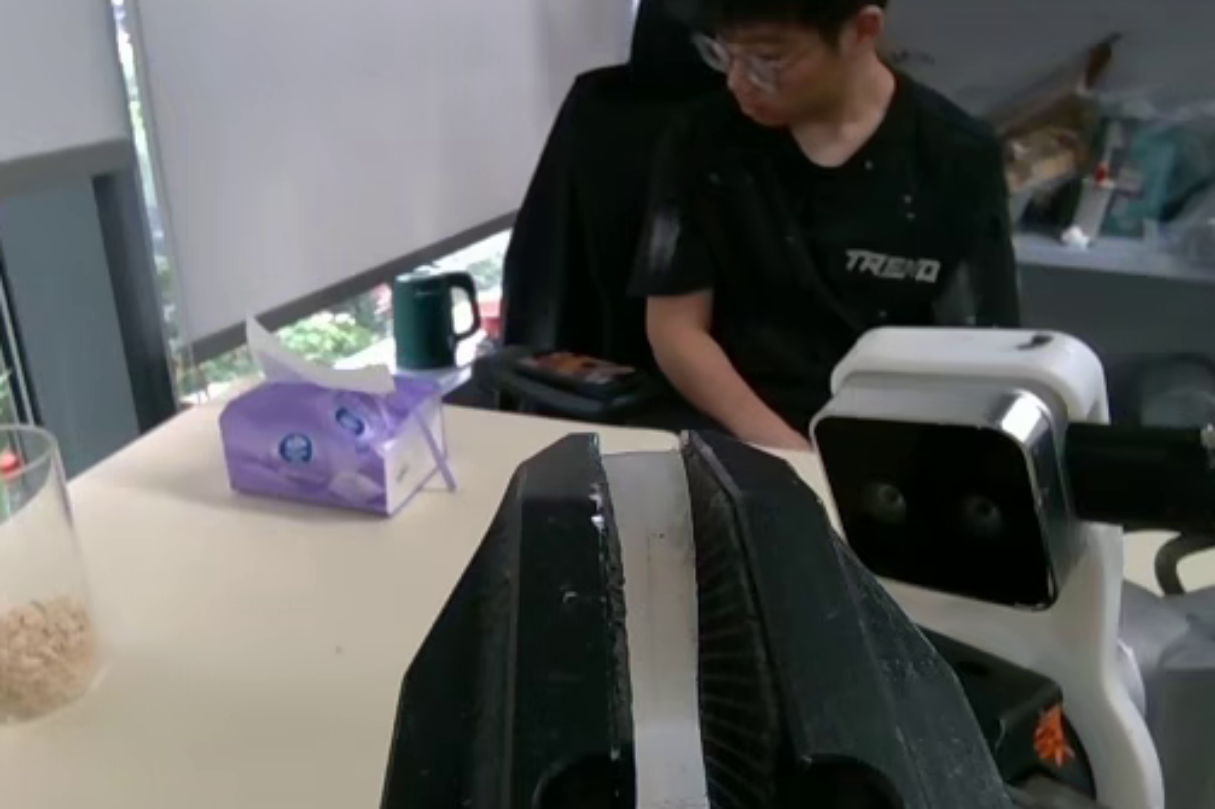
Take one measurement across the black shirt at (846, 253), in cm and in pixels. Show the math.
Real size ≈ 41.8 cm
Endpoints: (634, 277), (1009, 236)
Size in pixels = √((1009 - 634)² + (277 - 236)²) = 377 px
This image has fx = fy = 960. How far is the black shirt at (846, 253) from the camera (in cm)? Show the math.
Depth = focal length · real size / size in pixels = 960 · 41.8 / 377 = 106.4 cm
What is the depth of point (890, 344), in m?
0.181
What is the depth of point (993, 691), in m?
0.165
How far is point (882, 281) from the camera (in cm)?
105.5
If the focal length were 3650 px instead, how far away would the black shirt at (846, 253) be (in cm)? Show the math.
Depth = focal length · real size / size in pixels = 3650 · 41.8 / 377 = 404.7 cm
